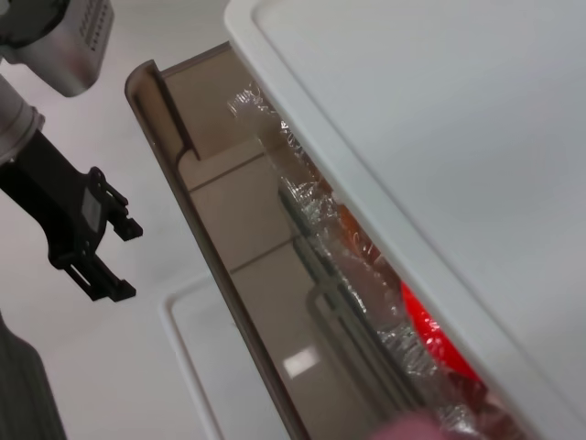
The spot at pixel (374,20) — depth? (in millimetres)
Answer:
290
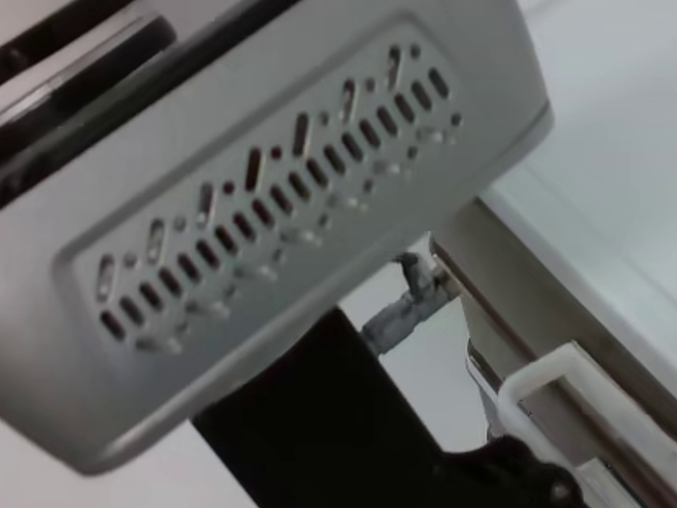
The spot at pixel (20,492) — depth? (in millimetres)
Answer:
649
